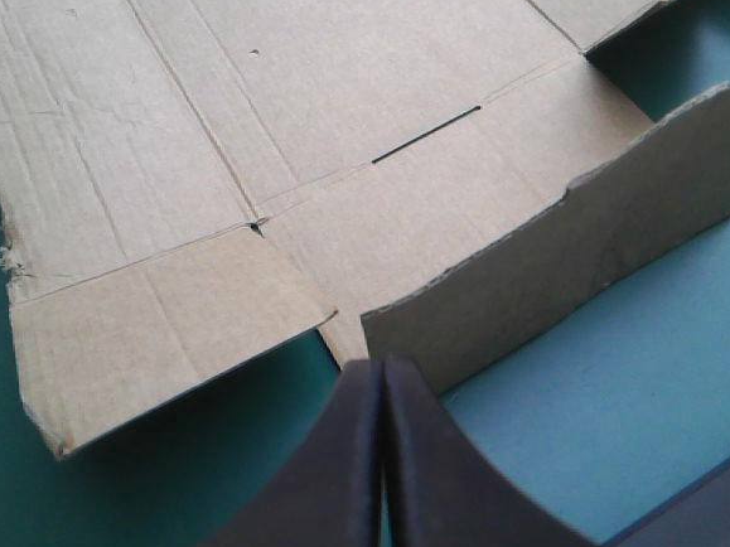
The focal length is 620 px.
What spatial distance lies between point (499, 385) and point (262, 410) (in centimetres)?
8.9

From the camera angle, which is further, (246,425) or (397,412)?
(246,425)

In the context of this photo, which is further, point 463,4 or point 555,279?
point 463,4

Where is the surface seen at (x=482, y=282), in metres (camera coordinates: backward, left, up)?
(-0.181, -0.034, -0.003)

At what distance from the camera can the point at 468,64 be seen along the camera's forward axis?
0.30 metres

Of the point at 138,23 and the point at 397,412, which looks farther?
the point at 138,23

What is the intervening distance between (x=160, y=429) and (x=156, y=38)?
20.5cm

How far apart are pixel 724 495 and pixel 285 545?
0.667 ft

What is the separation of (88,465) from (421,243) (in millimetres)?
151

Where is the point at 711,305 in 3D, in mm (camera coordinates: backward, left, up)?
(-241, -133, -12)

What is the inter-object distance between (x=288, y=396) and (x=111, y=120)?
165 millimetres

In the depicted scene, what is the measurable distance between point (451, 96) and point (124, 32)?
178 millimetres

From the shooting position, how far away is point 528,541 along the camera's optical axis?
0.207 ft

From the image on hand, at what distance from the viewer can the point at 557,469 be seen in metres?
0.22

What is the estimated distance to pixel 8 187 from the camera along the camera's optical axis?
28.7 cm

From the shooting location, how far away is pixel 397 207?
0.889 feet

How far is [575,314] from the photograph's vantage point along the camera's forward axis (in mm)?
245

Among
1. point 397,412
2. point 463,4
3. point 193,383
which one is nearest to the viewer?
point 397,412

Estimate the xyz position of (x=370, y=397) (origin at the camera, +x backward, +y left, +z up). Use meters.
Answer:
(-0.100, -0.001, -0.020)

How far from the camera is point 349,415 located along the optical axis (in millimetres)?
94

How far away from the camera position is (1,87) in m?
0.31

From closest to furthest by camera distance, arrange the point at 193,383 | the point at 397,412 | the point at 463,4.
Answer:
the point at 397,412 → the point at 193,383 → the point at 463,4

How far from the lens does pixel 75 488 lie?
230 mm
